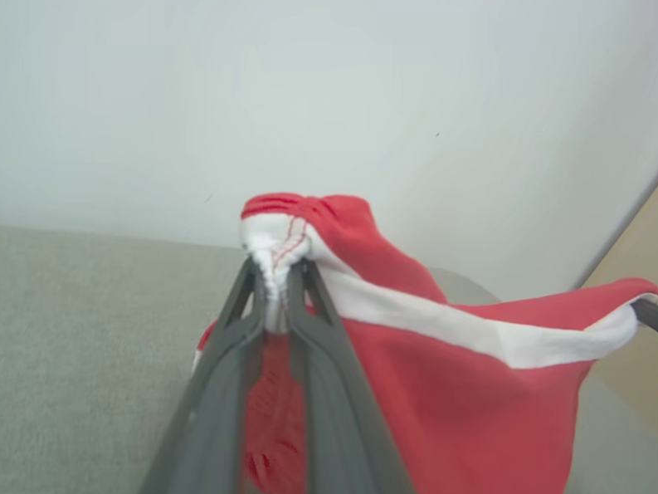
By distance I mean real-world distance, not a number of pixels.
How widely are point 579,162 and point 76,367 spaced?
45.27 inches

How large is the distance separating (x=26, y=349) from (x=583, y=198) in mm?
1266

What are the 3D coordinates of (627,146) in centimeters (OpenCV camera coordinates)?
(75.8, -25.6, 111.9)

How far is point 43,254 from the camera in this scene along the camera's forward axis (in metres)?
0.33

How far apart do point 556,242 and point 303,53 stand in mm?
927

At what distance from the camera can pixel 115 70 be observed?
475 mm

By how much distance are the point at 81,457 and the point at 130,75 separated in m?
0.46

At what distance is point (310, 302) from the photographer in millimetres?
93

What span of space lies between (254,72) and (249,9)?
7.9 centimetres

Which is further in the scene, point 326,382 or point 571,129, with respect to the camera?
point 571,129

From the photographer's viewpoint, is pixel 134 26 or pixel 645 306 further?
pixel 134 26

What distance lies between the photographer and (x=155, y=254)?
0.41 metres

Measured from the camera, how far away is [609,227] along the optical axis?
1.29 metres

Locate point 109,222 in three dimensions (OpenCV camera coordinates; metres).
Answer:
(-0.324, -0.036, 0.557)

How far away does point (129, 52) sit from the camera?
47.4 centimetres

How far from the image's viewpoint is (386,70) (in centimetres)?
67.5

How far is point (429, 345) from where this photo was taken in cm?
14.0

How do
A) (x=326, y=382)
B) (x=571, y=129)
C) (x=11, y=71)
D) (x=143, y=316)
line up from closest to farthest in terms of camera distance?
(x=326, y=382)
(x=143, y=316)
(x=11, y=71)
(x=571, y=129)

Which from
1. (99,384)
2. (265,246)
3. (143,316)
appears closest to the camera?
(265,246)

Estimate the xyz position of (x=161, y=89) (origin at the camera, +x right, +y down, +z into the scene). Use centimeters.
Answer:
(-22.3, -21.2, 51.4)

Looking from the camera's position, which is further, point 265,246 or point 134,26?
point 134,26

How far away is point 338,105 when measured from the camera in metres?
0.66
